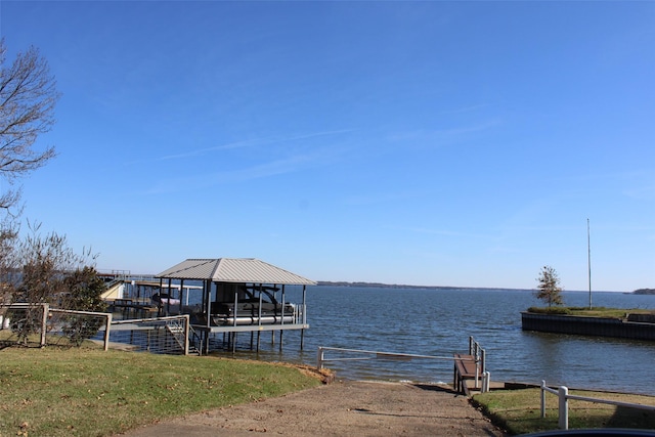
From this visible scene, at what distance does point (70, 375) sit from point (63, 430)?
3.97m

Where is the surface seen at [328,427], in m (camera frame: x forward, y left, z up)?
(9.73, -0.01, -3.79)

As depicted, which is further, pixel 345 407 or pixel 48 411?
pixel 345 407

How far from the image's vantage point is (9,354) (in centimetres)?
1494

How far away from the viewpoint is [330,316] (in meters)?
69.4

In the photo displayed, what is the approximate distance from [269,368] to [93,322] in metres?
8.53

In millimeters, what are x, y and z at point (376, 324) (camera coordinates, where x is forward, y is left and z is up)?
(58812, -5334, -11679)

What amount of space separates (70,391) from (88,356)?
5174 millimetres

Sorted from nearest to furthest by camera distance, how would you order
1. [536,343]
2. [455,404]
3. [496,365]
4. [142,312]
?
[455,404] < [496,365] < [536,343] < [142,312]

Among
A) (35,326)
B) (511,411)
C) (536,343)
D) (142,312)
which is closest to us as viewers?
(511,411)

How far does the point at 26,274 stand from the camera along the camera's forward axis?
55.7 ft

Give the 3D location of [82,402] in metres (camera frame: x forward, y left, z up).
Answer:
(9.76, 4.46, -3.35)

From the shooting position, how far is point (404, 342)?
140ft

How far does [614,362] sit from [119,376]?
3252cm

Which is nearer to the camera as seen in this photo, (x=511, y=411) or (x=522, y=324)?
(x=511, y=411)

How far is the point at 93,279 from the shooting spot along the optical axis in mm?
25312

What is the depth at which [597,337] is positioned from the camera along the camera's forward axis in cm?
5078

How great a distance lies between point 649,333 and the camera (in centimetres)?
4847

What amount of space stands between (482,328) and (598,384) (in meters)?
34.6

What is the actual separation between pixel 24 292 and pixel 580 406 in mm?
16082

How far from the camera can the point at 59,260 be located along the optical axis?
1873 centimetres

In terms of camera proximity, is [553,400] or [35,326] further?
[35,326]

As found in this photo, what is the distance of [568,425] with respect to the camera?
9.55 m
